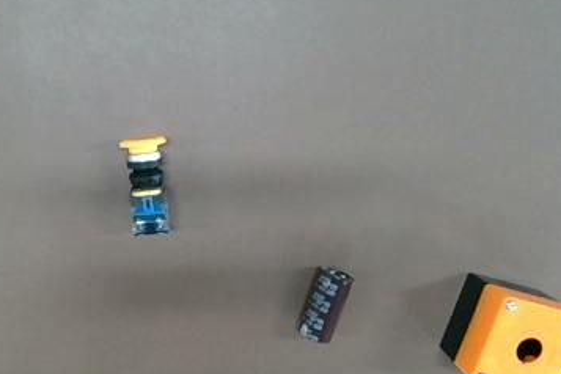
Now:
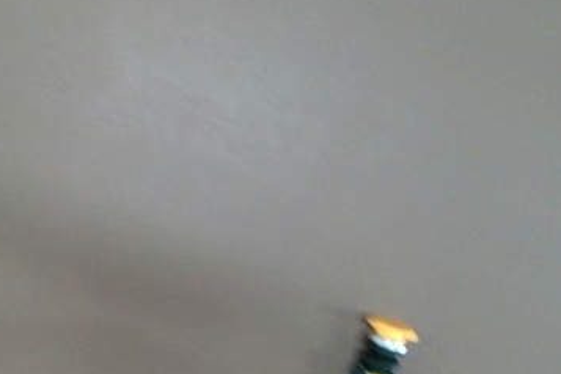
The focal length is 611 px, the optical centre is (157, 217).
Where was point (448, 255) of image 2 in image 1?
[174, 52]
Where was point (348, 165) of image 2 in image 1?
[44, 6]
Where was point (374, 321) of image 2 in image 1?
[129, 142]
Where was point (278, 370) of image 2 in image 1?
[69, 220]
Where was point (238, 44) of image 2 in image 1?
out of view
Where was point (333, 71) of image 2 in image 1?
out of view
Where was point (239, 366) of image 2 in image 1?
[34, 231]
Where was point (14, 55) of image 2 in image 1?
out of view
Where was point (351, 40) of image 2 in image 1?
out of view
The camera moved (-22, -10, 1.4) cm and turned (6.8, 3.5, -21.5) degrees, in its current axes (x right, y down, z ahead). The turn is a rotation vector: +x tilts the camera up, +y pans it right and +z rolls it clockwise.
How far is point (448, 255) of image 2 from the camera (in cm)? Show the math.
In image 1: (174, 52)
Lens distortion: small
With the camera's turn undone = (174, 52) rotated by (-6.8, -3.5, 21.5) degrees = (182, 137)
Disparity in x = 182 − 448 = -266 px
Pixels from centre = 182 − 157 = 25 px
Depth = (focal length × move right − pixels from centre × move ahead) / disparity = (611 × (-22) − 25 × 1.4) / (-266) = (-13442 − 35) / (-266) = -13477 / (-266) = 50.7 cm
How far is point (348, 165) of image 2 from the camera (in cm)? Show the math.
In image 1: (44, 6)
Lens distortion: small
With the camera's turn undone = (44, 6) rotated by (-6.8, -3.5, 21.5) degrees = (81, 49)
Disparity in x = 81 − 348 = -267 px
Pixels from centre = 81 − 157 = -76 px
Depth = (focal length × move right − pixels from centre × move ahead) / disparity = (611 × (-22) − (-76) × 1.4) / (-267) = (-13442 − (-106.4)) / (-267) = -13335.6 / (-267) = 49.9 cm
